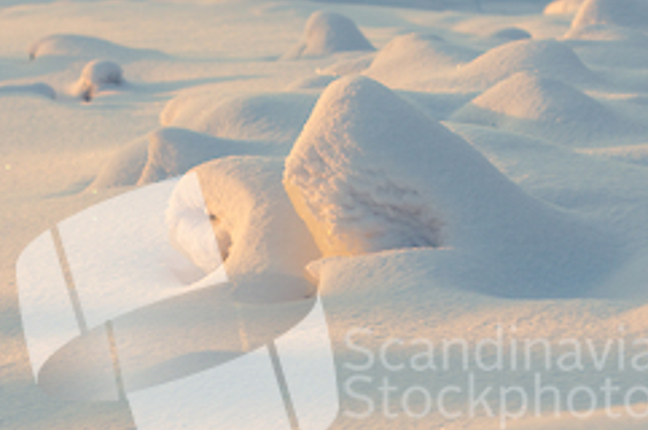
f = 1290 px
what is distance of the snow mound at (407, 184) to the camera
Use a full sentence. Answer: The distance between the lens and the snow mound at (407, 184) is 9.4 feet.
